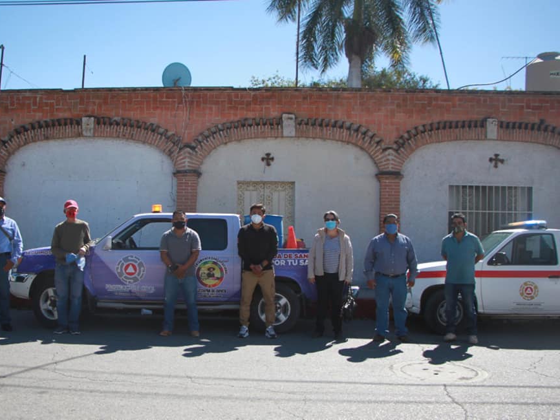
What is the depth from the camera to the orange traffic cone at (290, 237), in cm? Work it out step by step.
Opposite edges: (291, 225), (291, 248)
Physical span across the line of sight ≈ 36.4 cm
Span in the image = 248 - 225 = 23 px
Focal length ≈ 600 px
Distance = focal length · physical span / span in the image = 600 · 36.4 / 23 = 949.6 cm
